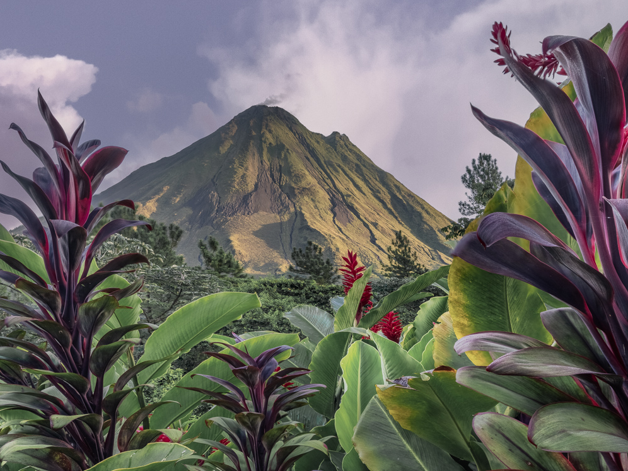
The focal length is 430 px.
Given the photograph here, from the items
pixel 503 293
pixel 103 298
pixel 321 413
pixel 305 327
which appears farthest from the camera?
pixel 305 327

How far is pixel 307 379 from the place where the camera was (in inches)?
57.8

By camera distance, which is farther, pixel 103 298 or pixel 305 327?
pixel 305 327

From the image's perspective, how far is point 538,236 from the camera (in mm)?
444

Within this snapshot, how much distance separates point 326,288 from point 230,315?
8705mm

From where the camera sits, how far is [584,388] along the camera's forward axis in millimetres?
513

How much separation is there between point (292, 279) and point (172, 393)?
964cm

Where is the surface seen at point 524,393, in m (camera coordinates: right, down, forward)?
(0.25, 0.19, 0.50)

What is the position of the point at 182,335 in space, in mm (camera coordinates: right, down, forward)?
(-329, 254, 1082)

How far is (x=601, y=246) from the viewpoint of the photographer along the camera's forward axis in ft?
1.58

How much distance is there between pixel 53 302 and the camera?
0.82m

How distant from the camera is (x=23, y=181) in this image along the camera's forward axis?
2.84 feet

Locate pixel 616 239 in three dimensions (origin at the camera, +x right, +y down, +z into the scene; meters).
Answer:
(0.34, 0.01, 0.48)

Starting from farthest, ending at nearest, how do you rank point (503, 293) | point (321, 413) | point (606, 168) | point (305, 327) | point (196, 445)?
point (305, 327) > point (321, 413) > point (196, 445) > point (503, 293) > point (606, 168)

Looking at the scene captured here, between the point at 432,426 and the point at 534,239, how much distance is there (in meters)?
0.40

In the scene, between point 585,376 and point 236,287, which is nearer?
point 585,376

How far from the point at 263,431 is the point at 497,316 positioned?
499 mm

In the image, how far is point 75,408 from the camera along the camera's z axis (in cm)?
82

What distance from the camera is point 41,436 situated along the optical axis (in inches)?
30.6

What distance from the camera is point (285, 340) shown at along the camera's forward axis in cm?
125

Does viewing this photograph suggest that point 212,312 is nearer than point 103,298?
No

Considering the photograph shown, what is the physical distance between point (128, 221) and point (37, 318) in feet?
0.79

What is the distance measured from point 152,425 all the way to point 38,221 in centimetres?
59
